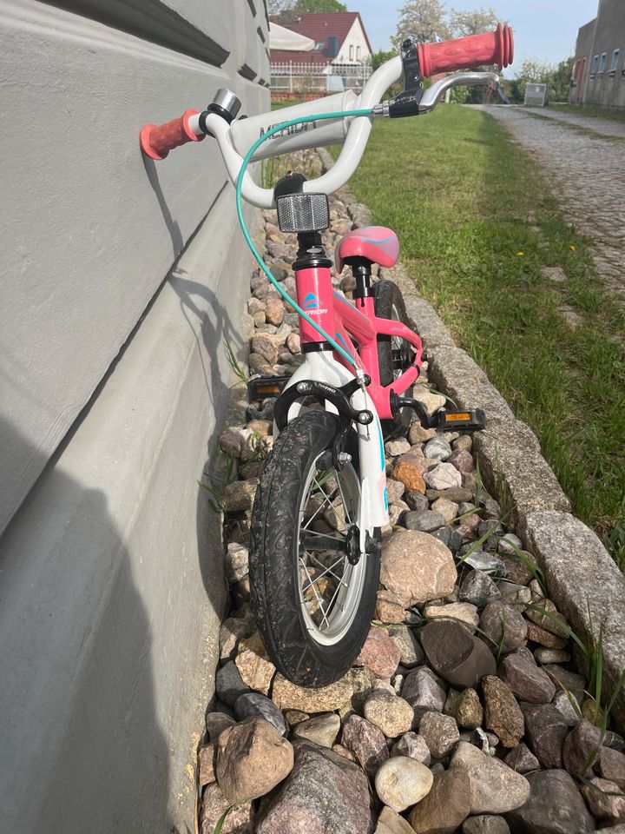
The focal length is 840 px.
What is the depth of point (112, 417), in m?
0.807
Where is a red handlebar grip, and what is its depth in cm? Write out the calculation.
Location: (468, 52)
Opposite edges: (419, 62), (513, 43)
Size in the image = √((513 - 419)² + (62 - 43)²) = 96 px
Real size ≈ 8.9 cm
Depth = focal length × real size / size in the image = 840 × 8.9 / 96 = 77.9 cm
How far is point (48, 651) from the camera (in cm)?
61.8
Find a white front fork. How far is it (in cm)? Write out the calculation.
Location: (365, 438)
Opposite edges: (319, 351), (386, 523)
Size in the image = √((386 - 319)² + (523 - 351)²) = 185 px
Real size ≈ 20.8 cm
Depth = focal length × real size / size in the image = 840 × 20.8 / 185 = 94.4 cm
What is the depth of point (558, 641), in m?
0.968
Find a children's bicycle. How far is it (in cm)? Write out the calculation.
Location: (338, 359)
Opposite edges: (312, 682), (406, 41)
Size in the image = √((406 - 312)² + (682 - 41)²) = 648 px
Real size ≈ 70.1 cm
Depth = focal length × real size / size in the image = 840 × 70.1 / 648 = 90.9 cm
